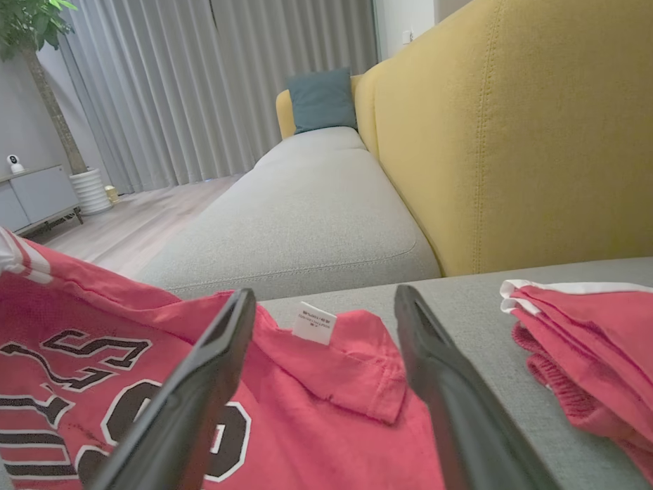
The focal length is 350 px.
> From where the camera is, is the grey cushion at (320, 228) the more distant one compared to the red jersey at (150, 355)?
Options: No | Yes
Yes
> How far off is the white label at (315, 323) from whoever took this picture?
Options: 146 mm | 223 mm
223 mm
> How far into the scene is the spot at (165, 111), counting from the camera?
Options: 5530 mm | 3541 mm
3541 mm
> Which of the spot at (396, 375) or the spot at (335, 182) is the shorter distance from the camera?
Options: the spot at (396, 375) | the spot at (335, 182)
the spot at (396, 375)
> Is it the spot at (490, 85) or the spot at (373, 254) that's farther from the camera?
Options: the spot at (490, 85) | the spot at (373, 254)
the spot at (373, 254)
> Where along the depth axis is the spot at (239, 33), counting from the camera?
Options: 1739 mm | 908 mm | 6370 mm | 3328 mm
3328 mm
